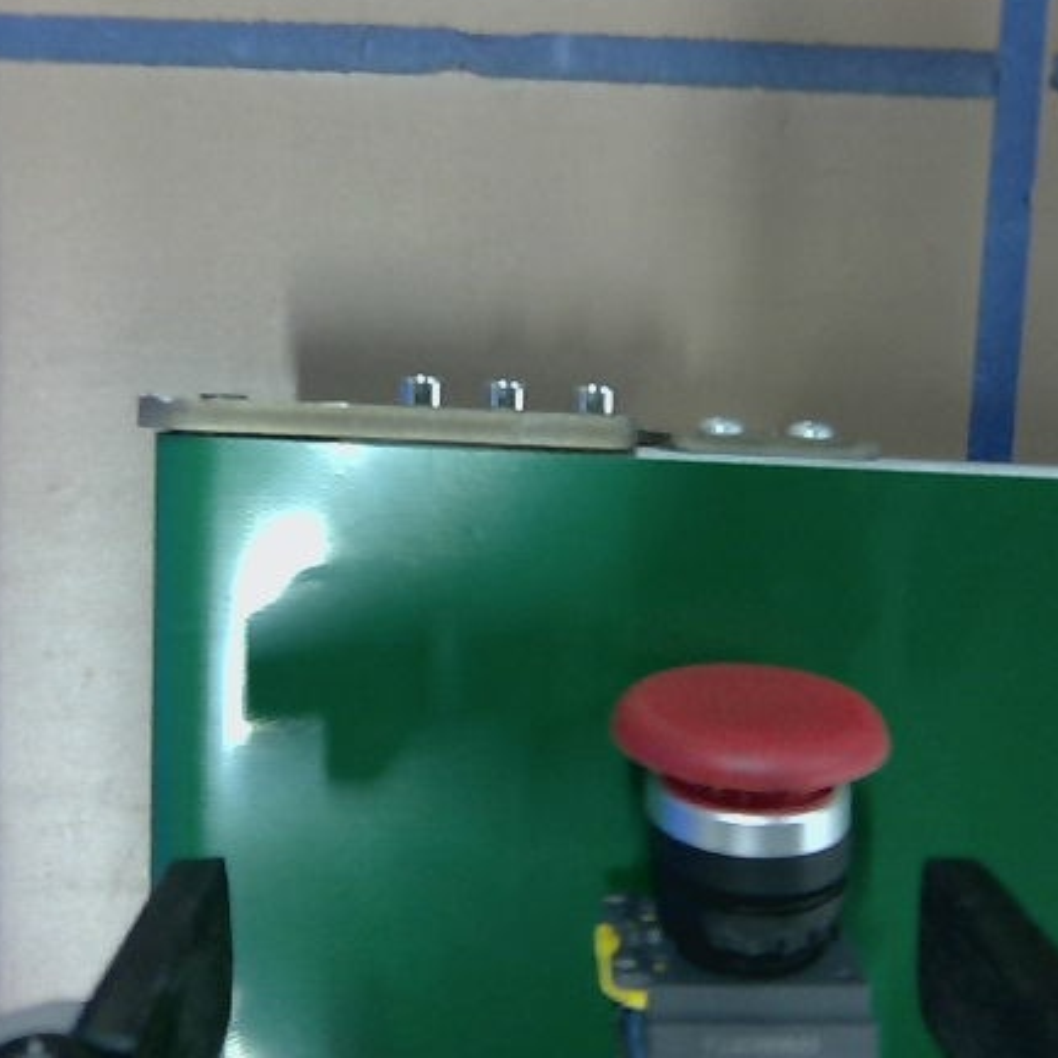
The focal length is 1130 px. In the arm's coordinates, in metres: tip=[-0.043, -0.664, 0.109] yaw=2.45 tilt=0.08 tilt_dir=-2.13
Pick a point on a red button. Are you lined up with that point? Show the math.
Red button: pixel (788, 734)
Spot straight below the gripper: (575, 817)
Offset right in the image ≈ 0.032 m
Offset up in the image ≈ 0.016 m
Image right, in the arm's axes = (cos(yaw), sin(yaw)) = (cos(2.45), sin(2.45)) = (-0.770, 0.638)
Image up, in the arm's axes = (-sin(yaw), cos(yaw)) = (-0.638, -0.770)
Move = offset right × image right + offset up × image up = 0.032 × (-0.770, 0.638) + 0.016 × (-0.638, -0.770) = (-0.035, 0.008) m
New position = tip + move = (-0.043, -0.664) + (-0.035, 0.008) = (-0.078, -0.656) m
Distance to move = √((-0.035)² + 0.008²) = 0.036 m
Lined up (within 0.02 m)? 0.036 ≥ 0.02, so no
